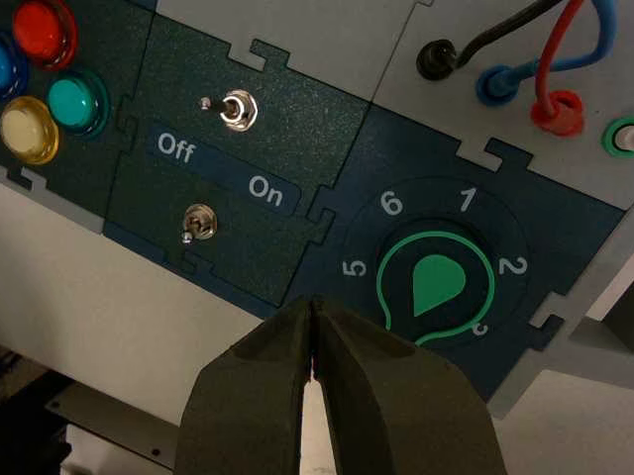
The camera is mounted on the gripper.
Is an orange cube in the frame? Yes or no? No
Which has the larger depth value, the surface at (x=79, y=245) or the surface at (x=570, y=283)? The surface at (x=79, y=245)
Find the real distance, not the image one, between the bottom switch at (x=198, y=222) and the surface at (x=420, y=142). I need it in centimeters. Write "none" for anything that's not in the picture. 10.2 cm
distance camera the surface at (x=559, y=208)
I need it in centimeters. 16.4 cm
